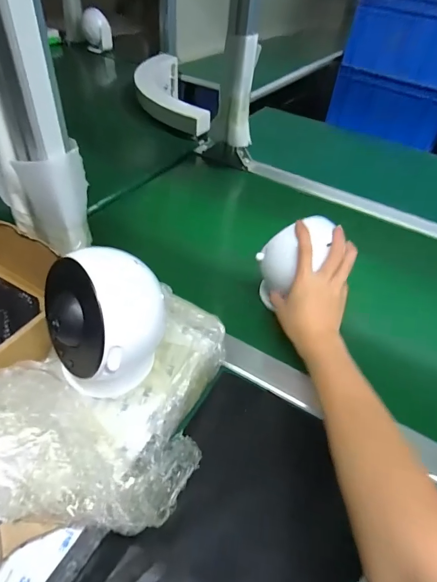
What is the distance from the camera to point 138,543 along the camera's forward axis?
0.935 ft

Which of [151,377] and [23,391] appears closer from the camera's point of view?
[23,391]

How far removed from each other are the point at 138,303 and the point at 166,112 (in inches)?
27.90

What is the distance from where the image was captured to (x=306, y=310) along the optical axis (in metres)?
0.391

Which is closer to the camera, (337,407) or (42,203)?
(337,407)

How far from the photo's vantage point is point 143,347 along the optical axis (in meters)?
0.300

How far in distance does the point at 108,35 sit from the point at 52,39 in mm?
241

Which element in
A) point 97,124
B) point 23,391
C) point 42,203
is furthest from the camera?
point 97,124

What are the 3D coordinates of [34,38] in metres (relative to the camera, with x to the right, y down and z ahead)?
(-0.155, -0.214, 0.306)

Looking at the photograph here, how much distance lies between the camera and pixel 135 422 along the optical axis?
323mm

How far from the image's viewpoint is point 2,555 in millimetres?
247

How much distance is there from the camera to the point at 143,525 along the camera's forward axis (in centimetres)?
25.5

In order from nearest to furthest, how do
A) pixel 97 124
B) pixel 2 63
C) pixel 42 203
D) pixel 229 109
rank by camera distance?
pixel 2 63, pixel 42 203, pixel 229 109, pixel 97 124

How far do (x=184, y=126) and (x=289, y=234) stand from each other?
550mm

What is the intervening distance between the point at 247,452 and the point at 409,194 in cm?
92.4

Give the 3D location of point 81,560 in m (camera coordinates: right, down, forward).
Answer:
(-0.102, 0.200, 0.270)

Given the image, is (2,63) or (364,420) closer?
(364,420)

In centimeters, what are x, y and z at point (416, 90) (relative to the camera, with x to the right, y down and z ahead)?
(91.5, -92.6, 167.6)

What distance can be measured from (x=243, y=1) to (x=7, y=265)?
1.831 feet

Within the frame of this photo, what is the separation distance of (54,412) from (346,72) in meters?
2.026

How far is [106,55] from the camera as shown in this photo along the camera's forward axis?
1.389 metres

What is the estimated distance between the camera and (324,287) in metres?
0.391

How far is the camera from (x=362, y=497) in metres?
0.245
